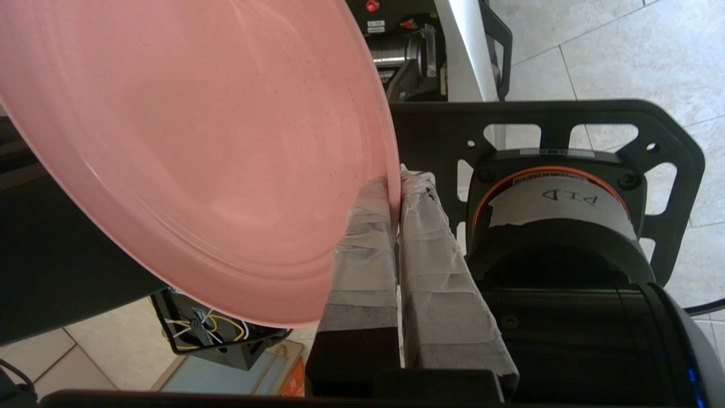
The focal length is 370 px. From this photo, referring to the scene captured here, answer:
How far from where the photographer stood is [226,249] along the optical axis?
9.06 inches

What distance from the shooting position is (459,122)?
247 mm

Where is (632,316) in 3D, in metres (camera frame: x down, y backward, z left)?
(0.037, -0.121, -0.090)

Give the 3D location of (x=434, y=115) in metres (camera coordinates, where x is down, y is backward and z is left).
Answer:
(-0.062, -0.251, -0.048)

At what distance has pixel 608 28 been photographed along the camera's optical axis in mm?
859

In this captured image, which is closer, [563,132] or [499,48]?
[563,132]

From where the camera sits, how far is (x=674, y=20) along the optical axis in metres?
0.81

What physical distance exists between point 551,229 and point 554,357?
0.07 meters

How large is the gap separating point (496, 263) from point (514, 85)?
3.161 feet

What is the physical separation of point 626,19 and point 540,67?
0.659 feet

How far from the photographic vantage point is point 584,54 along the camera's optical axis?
0.91 m

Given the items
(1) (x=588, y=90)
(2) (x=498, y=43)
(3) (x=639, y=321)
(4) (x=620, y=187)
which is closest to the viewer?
(3) (x=639, y=321)

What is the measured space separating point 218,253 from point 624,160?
25.5 centimetres

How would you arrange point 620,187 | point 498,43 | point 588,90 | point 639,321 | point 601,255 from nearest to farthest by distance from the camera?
point 639,321 < point 601,255 < point 620,187 < point 498,43 < point 588,90

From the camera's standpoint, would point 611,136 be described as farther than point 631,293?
Yes

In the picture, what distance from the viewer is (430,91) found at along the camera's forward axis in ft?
2.98

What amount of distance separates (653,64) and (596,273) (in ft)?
3.25

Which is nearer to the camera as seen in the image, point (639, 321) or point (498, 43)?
point (639, 321)

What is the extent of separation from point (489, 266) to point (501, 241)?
0.55 inches

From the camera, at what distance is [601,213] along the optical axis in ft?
0.59

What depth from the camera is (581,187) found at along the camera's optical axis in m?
0.20

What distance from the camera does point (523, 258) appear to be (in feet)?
0.57

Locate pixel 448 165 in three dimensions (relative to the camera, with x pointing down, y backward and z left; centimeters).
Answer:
(-2.9, -25.9, -6.0)
